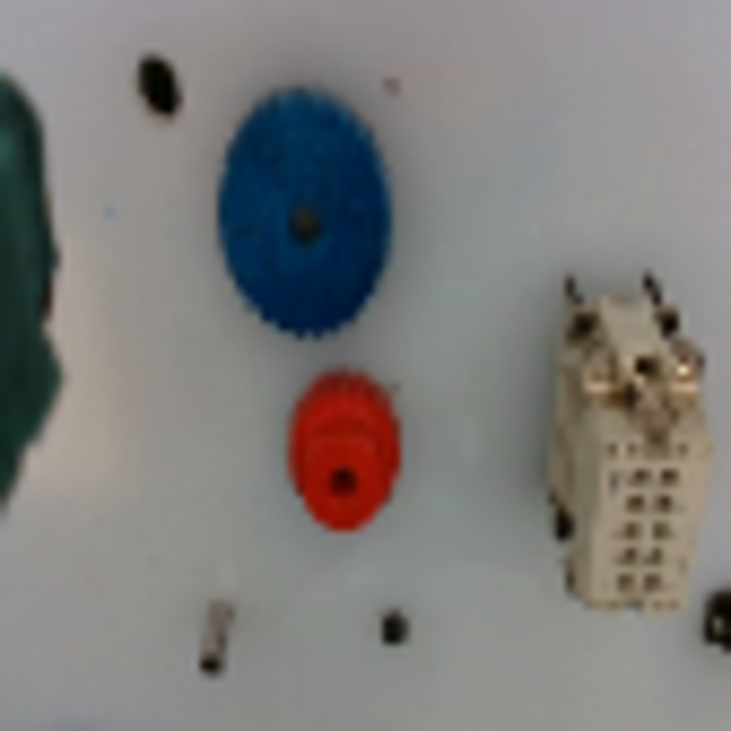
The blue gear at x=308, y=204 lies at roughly 12 inches from the camera.
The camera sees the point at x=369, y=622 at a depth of 16 inches.
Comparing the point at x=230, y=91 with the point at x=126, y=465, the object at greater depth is the point at x=126, y=465.
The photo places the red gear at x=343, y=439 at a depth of 13 inches.
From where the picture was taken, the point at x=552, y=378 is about 14 inches away.
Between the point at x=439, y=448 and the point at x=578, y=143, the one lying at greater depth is the point at x=439, y=448.
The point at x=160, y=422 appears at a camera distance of 15 inches.
